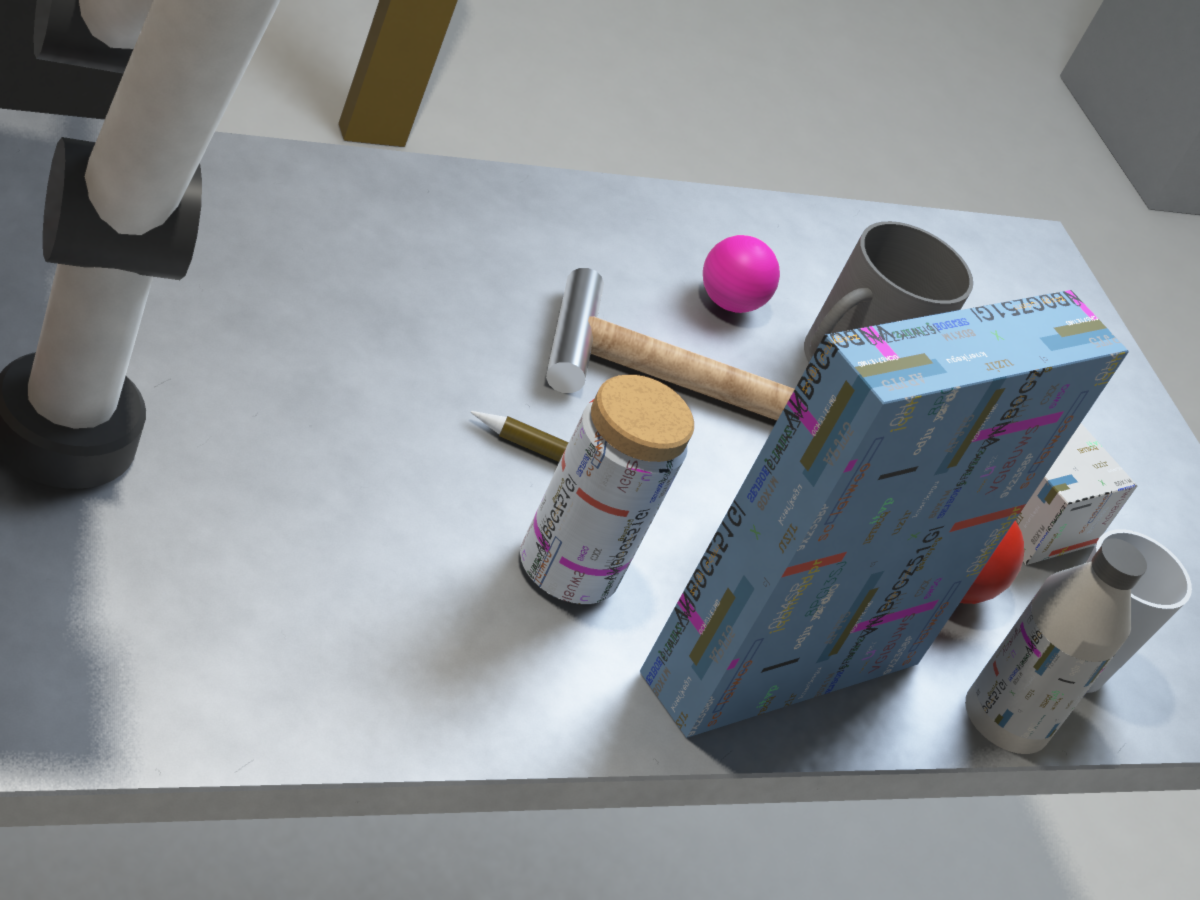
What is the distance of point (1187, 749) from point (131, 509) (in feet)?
2.302

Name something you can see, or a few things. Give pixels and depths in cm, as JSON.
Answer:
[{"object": "hammer", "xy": [645, 354], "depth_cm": 153.3}, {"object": "bottle", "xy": [1056, 650], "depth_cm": 134.8}]

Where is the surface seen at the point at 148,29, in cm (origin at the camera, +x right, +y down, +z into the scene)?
(-21.0, -19.5, 103.1)

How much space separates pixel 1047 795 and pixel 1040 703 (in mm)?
1241

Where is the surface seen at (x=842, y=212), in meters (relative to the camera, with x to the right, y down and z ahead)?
(0.196, -0.191, 1.790)

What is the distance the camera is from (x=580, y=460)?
4.256 ft

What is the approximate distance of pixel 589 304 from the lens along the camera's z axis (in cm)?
154.1

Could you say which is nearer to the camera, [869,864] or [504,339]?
[504,339]

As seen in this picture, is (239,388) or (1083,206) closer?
(239,388)

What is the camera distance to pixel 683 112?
11.017 ft

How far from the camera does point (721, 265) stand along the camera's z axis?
160.5 centimetres

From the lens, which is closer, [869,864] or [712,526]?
[712,526]

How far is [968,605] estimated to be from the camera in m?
1.493

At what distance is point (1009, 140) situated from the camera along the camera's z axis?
3.646 metres

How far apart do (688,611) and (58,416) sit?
37.9 centimetres

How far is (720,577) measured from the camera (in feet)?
4.150

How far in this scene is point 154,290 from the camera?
143.6 centimetres

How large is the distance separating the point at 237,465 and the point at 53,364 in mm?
145
